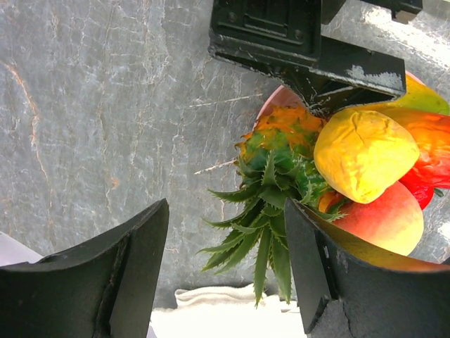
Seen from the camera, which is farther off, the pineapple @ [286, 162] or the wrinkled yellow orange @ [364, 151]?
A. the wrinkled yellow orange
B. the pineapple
B
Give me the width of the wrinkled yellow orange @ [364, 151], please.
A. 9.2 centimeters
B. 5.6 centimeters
B
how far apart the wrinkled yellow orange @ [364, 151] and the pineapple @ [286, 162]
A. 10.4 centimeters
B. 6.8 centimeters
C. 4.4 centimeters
B
